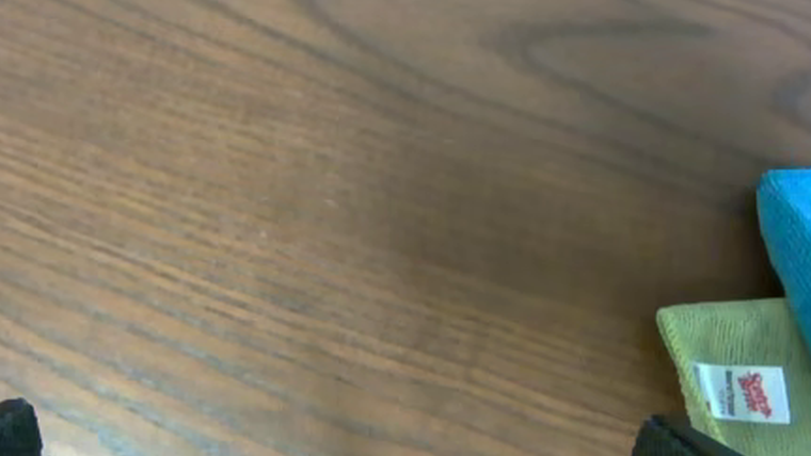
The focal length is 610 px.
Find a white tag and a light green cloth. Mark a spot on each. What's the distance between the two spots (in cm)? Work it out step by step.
White tag: at (742, 389), depth ≈ 23.5 cm
Light green cloth: at (742, 332), depth ≈ 24.9 cm
Difference in the image plane ≈ 2.2 cm
Depth difference = 24.9 − 23.5 = 1.4 cm
Distance = √(difference in the image plane² + depth difference²) = √(2.2² + 1.4²) = 2.6 cm
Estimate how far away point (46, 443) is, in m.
0.241
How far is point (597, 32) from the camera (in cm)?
29.9
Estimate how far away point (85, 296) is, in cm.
25.7
